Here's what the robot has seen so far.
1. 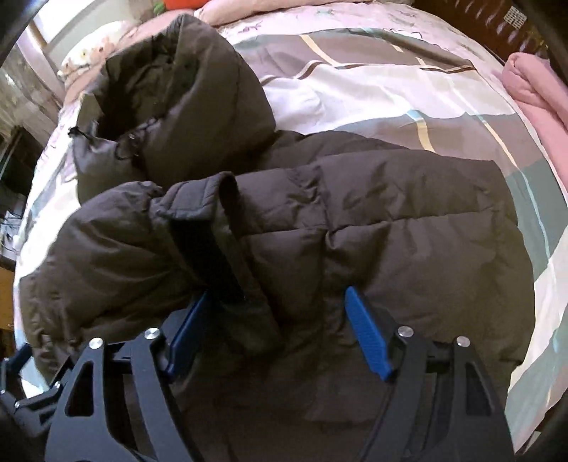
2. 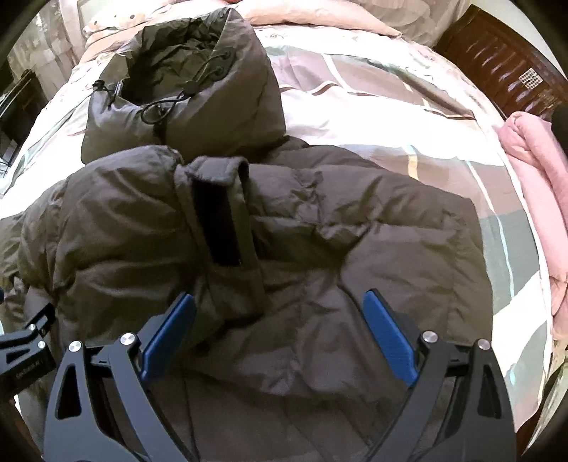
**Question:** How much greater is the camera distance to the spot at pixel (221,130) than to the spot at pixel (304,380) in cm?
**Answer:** Estimated 5.2 centimetres.

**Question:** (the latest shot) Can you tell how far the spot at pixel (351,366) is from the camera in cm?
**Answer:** Maybe 12.7 centimetres.

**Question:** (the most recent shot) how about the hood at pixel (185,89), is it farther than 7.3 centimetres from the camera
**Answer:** Yes.

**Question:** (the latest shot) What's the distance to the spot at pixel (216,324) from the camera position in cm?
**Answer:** The depth is 13.6 centimetres.

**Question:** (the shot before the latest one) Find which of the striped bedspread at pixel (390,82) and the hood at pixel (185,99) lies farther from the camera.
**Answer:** That would be the striped bedspread.

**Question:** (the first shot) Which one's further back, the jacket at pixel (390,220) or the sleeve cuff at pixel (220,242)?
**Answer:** The jacket is the more distant one.

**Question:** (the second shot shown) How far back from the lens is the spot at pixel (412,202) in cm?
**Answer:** 15.5 centimetres from the camera.

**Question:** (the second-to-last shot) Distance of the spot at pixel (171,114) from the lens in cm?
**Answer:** It's about 14.4 centimetres away.

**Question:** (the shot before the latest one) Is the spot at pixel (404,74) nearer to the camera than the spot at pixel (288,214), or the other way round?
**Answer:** The spot at pixel (288,214) is in front.

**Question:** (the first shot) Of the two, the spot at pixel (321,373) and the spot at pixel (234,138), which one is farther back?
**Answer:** My answer is the spot at pixel (234,138).

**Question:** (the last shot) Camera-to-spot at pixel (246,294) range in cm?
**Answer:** That's 13.7 centimetres.

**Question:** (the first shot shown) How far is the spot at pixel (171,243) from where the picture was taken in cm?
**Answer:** Close to 9.5 centimetres.

